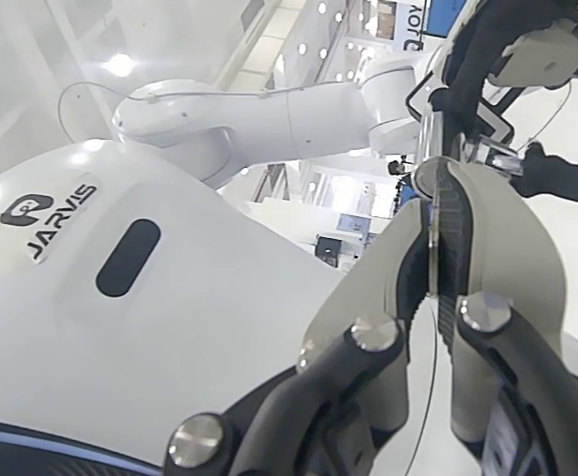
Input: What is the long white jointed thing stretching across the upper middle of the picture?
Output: A robot arm
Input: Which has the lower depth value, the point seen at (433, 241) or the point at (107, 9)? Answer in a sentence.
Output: That would be the point seen at (433, 241).
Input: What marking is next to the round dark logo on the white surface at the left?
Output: The word JARVIS
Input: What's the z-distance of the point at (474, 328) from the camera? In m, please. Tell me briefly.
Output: About 0.081 metres.
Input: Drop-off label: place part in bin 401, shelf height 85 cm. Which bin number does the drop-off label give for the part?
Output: Bin 401
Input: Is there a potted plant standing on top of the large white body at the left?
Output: No, there is no potted plant on top of it.
